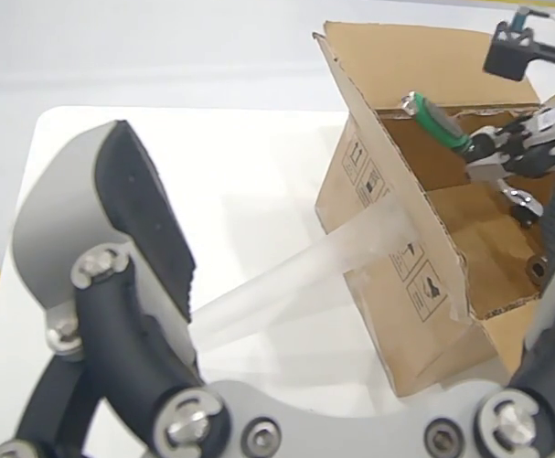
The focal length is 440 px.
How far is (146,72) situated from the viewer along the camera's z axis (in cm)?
160.5

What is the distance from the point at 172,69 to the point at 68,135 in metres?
1.19

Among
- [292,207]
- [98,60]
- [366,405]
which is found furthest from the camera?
[98,60]

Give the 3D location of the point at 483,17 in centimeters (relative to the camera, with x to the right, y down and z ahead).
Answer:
(134.6, -137.2, 252.9)

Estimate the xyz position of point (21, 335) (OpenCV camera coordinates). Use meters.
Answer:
(-0.216, 0.088, 0.427)

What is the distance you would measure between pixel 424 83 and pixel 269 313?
30.4 centimetres

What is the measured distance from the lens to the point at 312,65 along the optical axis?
1.83 metres

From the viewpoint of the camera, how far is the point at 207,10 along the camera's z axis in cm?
192.5

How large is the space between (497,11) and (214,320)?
10.229 ft

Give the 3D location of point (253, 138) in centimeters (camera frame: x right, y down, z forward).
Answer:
(-3.4, -12.6, 61.6)

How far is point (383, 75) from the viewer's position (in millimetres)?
458

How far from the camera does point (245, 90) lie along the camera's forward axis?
1.65 m

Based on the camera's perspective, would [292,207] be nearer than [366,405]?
No

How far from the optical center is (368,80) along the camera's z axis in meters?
0.45

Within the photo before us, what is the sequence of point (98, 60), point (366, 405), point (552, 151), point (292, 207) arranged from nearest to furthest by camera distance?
point (552, 151) < point (366, 405) < point (292, 207) < point (98, 60)

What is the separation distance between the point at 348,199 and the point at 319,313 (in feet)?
0.40

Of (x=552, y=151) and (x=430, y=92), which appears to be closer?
(x=552, y=151)

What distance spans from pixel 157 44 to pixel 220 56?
24.7cm

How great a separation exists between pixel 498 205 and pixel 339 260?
1.150 feet

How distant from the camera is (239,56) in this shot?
5.807 feet

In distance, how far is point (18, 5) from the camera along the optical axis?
168.8cm

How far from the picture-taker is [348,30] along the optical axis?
464mm
